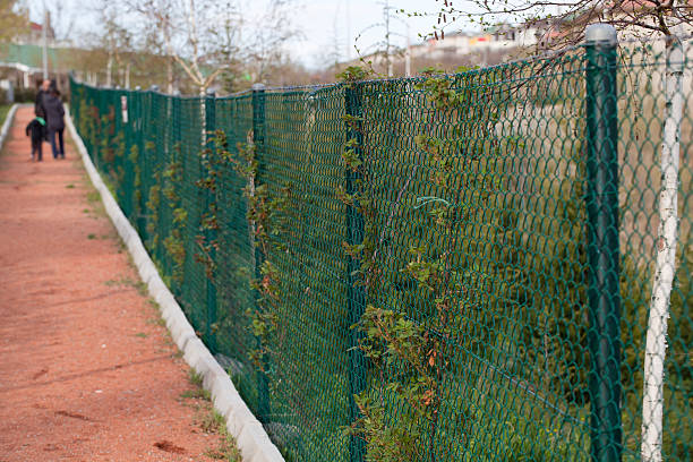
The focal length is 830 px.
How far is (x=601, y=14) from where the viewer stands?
371 cm

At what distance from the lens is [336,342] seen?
4.29m

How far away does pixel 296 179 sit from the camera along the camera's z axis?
16.0ft

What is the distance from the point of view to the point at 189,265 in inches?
343

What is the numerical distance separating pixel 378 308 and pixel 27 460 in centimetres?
292

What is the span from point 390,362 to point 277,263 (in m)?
1.93

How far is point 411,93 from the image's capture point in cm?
322

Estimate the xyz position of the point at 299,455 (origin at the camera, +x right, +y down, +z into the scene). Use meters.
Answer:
(-0.28, 1.35, 4.99)

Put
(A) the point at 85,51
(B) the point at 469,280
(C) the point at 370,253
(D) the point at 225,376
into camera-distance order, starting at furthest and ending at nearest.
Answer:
1. (A) the point at 85,51
2. (D) the point at 225,376
3. (C) the point at 370,253
4. (B) the point at 469,280

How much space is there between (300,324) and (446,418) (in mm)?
1918

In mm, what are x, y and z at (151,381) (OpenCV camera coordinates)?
(-1655, 1272, 7020)

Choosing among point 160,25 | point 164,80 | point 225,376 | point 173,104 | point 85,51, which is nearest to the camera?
point 225,376

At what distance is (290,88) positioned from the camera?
4621mm

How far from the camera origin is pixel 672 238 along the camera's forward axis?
124 inches

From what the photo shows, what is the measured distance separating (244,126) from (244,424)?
7.04 ft

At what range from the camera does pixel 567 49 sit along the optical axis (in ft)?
7.12

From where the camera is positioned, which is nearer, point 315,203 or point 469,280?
point 469,280

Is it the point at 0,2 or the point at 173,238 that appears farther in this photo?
the point at 0,2

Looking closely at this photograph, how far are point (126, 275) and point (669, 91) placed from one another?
9.02m

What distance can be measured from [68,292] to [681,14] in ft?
26.6

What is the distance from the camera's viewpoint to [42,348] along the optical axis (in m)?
7.84

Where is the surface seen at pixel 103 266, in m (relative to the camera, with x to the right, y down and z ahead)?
(-3.38, 0.50, 11.53)

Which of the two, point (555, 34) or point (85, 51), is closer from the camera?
point (555, 34)
